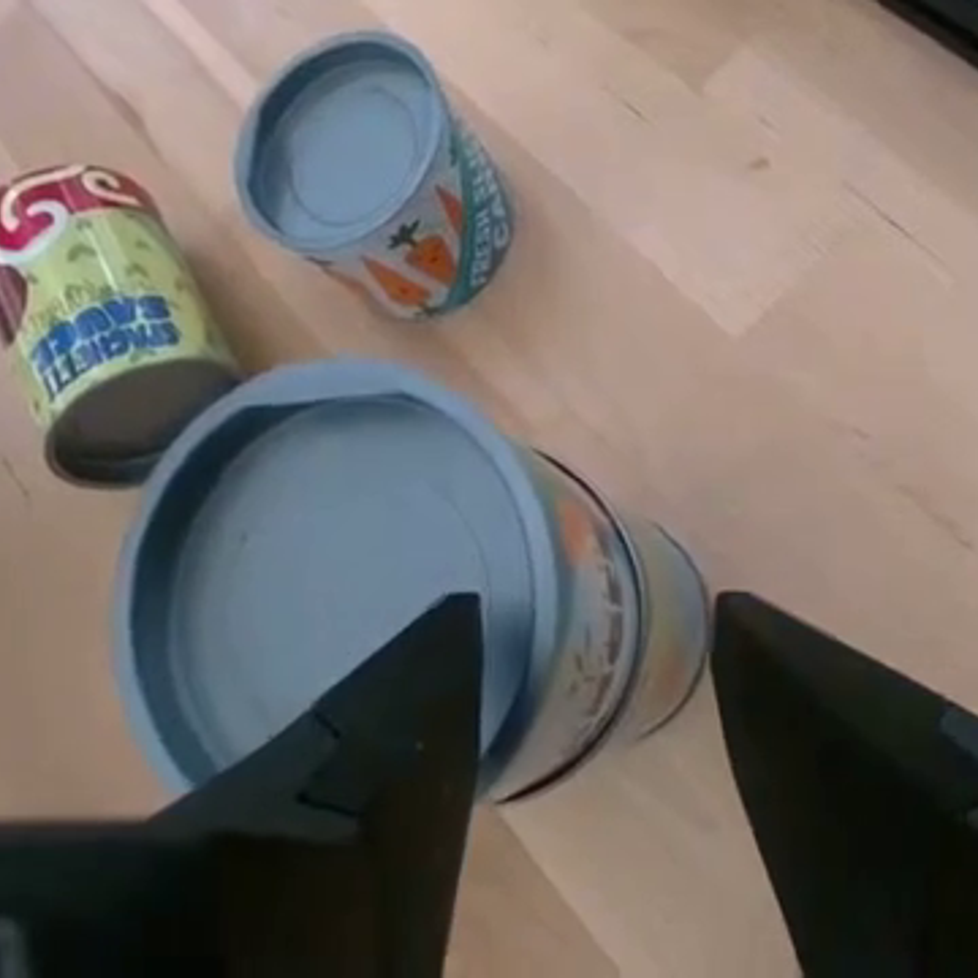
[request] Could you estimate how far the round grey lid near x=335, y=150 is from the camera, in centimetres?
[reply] 24.4
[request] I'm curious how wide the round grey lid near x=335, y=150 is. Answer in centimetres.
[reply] 6.2
